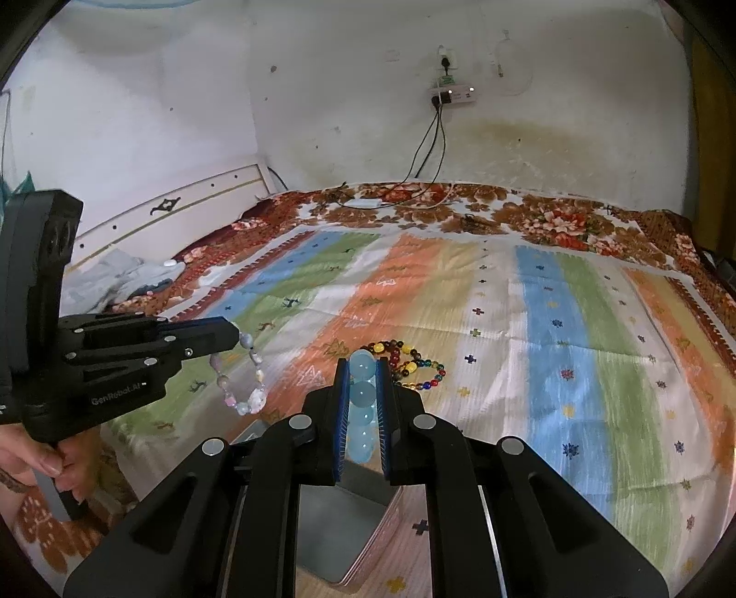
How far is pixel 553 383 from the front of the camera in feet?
0.973

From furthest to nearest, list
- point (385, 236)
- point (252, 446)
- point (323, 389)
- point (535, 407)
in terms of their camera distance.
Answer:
point (385, 236), point (535, 407), point (323, 389), point (252, 446)

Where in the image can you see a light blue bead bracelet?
(361, 414)

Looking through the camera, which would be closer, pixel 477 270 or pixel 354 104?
pixel 477 270

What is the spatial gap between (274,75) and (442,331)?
4.677 ft

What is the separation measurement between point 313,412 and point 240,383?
0.105 metres

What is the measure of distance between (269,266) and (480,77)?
39.64 inches

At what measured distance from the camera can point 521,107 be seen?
2.452 ft

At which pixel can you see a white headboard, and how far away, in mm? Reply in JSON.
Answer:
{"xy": [184, 216], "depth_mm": 923}

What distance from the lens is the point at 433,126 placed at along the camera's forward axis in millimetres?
933

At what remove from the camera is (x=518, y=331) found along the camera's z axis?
389mm

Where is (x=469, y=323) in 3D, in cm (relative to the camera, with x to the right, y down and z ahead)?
(16.0, 3.5, 42.2)

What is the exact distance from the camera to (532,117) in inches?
29.48

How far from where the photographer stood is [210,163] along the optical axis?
1023mm

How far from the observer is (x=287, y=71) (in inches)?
38.70

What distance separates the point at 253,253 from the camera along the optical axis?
80.1cm

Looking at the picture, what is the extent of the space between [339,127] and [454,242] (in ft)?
2.590

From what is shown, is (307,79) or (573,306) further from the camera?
(307,79)

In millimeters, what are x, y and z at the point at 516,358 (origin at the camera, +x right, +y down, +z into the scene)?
(206, 78, 347)

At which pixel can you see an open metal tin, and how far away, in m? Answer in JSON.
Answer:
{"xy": [336, 529], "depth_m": 0.185}
